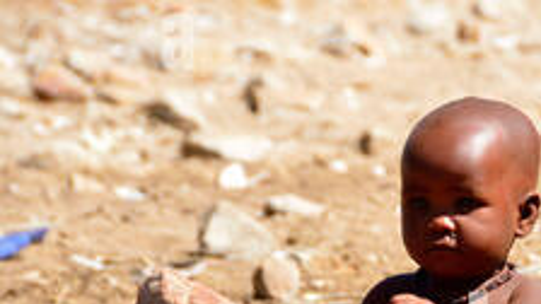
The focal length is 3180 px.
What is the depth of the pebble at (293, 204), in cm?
1948.4
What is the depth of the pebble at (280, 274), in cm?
1706.2
